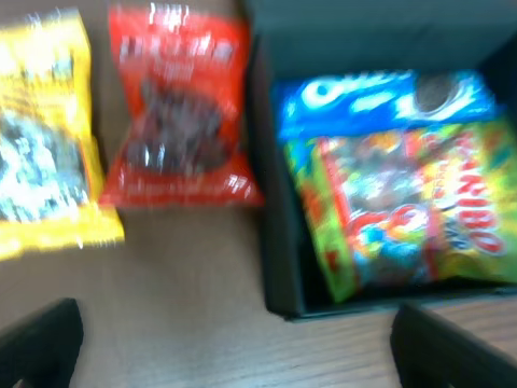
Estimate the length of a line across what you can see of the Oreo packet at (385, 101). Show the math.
Physical size ≈ 4.4 cm
Endpoints: (382, 72), (388, 128)
Size in the image = √((388 − 382)² + (128 − 72)²) = 56 px
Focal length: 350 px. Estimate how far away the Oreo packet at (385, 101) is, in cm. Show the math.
Depth = focal length × physical size / size in the image = 350 × 4.4 / 56 = 27.5 cm
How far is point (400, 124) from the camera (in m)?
0.27
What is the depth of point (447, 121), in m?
0.28
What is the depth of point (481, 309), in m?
0.27
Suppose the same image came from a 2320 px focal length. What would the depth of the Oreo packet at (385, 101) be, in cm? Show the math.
Depth = focal length × physical size / size in the image = 2320 × 4.4 / 56 = 182.3 cm
